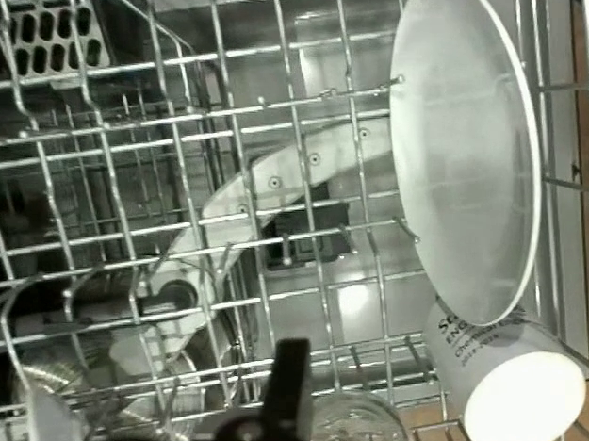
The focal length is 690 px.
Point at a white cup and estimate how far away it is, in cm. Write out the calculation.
Pixel: (509, 373)
Edge pixels: (451, 399), (551, 334)
Apparent size = √((551 - 451)² + (399 - 334)²) = 119 px
Actual size ≈ 7.3 cm
Distance from the camera = focal length × actual size / apparent size = 690 × 7.3 / 119 = 42.3 cm
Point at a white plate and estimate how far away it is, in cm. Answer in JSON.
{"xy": [464, 121], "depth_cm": 39.2}
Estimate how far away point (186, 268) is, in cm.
50.6
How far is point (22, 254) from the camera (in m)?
0.473
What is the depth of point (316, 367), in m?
0.507
